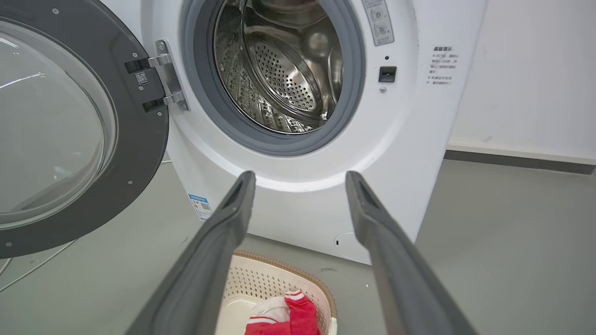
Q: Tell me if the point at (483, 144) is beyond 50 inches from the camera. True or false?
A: false
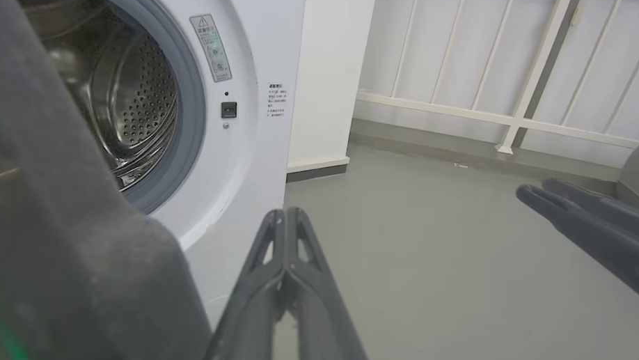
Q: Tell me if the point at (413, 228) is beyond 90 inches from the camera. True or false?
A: false
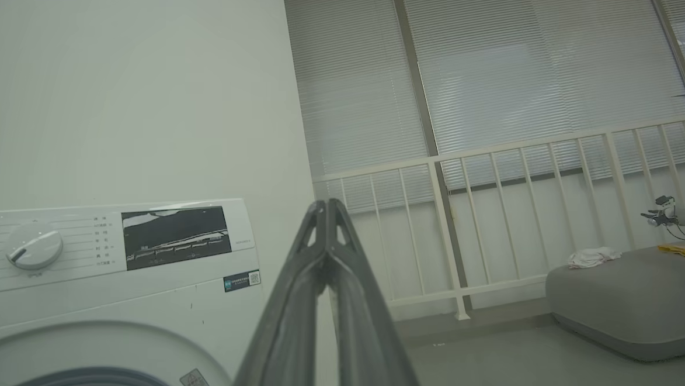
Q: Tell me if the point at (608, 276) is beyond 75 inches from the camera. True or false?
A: false
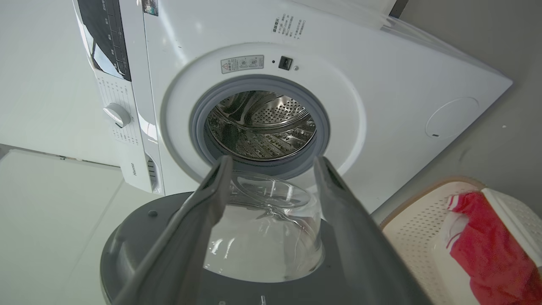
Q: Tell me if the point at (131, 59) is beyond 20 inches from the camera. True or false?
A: false
